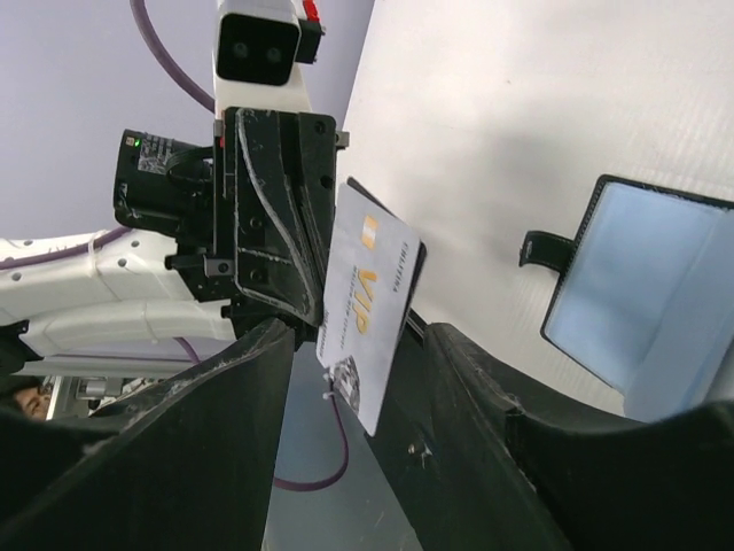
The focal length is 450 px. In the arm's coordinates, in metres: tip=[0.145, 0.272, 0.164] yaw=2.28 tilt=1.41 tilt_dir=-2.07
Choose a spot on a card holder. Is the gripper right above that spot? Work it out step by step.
Card holder: at (640, 310)
Where the gripper would land: (646, 352)
Error right in the picture: about -0.001 m
Error up in the picture: about 0.021 m
Picture right, in the arm's axes = (cos(yaw), sin(yaw)) = (cos(2.28), sin(2.28)) = (-0.651, 0.759)
Picture up, in the arm's axes = (-sin(yaw), cos(yaw)) = (-0.759, -0.651)
Move = error right * picture right + error up * picture up = -0.001 * (-0.651, 0.759) + 0.021 * (-0.759, -0.651) = (-0.015, -0.014) m
Target = tip + move = (0.145, 0.272) + (-0.015, -0.014) = (0.130, 0.258) m
Length of the move = sqrt((-0.015)^2 + (-0.014)^2) = 0.021 m
Lined up (within 0.02 m)? 0.021 >= 0.02, so no
